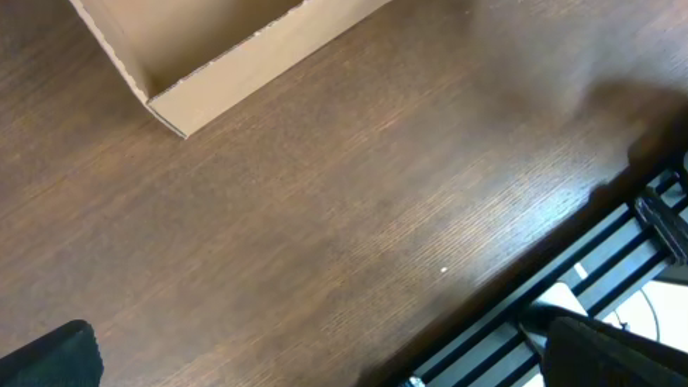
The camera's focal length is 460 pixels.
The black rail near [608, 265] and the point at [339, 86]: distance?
9.7 in
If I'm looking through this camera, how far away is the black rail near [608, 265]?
14.0 in
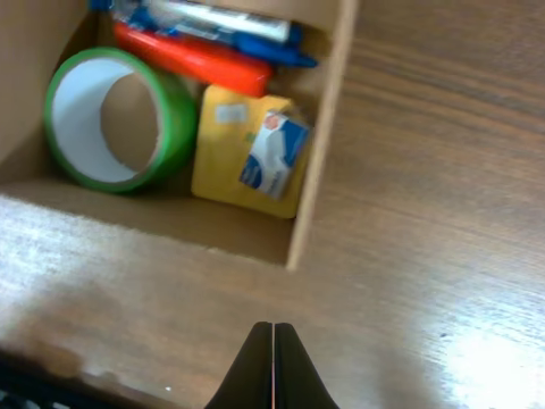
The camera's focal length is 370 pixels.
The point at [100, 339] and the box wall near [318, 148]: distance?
11.5 in
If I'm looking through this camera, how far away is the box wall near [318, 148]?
6.5 in
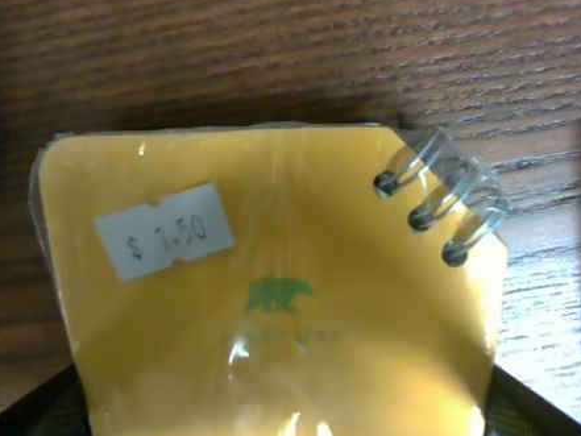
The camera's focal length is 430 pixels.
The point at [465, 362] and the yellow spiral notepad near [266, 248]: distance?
1.6 in
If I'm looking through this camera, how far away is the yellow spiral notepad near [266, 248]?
2.8 in
